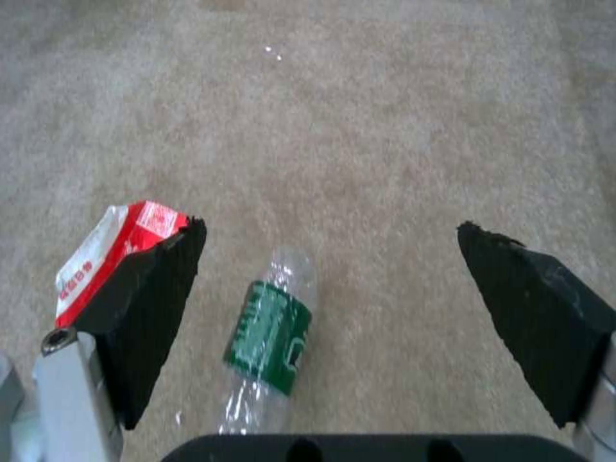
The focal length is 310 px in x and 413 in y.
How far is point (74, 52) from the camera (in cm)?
54.6
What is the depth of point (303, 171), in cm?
38.6
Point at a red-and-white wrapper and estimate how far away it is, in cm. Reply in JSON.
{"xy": [131, 228], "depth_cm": 33.0}
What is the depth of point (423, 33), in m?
0.487
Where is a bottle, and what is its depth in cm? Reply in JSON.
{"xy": [266, 345], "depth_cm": 23.6}
